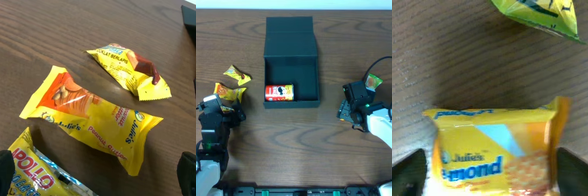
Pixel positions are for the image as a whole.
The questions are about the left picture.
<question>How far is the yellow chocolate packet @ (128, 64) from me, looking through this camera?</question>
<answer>0.203 m</answer>
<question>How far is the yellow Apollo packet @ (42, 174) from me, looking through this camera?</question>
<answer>0.111 m</answer>
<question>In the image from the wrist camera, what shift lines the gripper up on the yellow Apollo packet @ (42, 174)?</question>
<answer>0.032 m to the left, 0.020 m down</answer>
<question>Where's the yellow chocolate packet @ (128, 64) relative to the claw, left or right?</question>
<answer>Right</answer>
